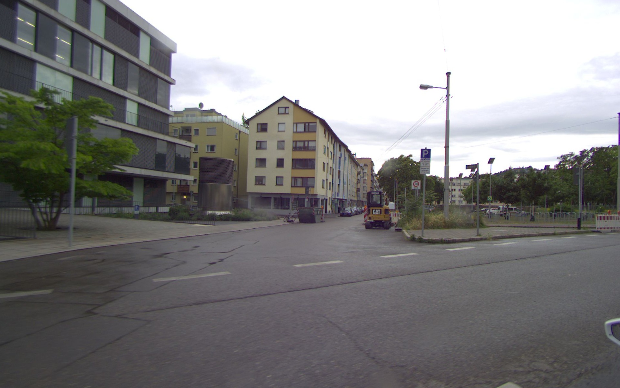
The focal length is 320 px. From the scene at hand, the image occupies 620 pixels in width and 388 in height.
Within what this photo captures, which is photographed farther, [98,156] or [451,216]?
[451,216]

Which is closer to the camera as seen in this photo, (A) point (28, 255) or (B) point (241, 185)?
(A) point (28, 255)

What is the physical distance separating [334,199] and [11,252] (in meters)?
58.3

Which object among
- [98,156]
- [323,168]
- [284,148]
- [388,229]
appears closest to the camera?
[98,156]

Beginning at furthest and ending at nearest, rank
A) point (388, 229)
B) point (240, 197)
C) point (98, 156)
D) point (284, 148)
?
1. point (240, 197)
2. point (284, 148)
3. point (388, 229)
4. point (98, 156)

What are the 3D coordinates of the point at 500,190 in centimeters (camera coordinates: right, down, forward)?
(2414, -72, 4074)

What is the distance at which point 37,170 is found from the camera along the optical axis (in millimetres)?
12318

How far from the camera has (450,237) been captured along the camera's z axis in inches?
509

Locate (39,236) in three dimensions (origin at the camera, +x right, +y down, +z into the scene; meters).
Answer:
(-8.81, 1.24, 10.26)

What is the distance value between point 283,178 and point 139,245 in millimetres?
40841

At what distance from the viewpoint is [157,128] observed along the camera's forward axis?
35.5 meters

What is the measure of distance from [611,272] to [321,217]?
2677 cm

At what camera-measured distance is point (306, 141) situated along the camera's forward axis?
4988cm

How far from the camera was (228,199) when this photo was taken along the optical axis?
3133 centimetres

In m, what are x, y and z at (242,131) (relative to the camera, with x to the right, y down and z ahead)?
(-13.39, -12.07, 61.25)

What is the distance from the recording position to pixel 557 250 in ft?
33.1

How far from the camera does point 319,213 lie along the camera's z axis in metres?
32.9

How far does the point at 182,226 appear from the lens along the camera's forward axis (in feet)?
55.1

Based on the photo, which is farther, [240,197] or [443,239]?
[240,197]

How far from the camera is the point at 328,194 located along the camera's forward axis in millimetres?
60608

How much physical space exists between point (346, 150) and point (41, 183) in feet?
212

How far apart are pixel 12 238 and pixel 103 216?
32.9ft

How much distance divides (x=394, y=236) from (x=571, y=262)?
20.7 ft
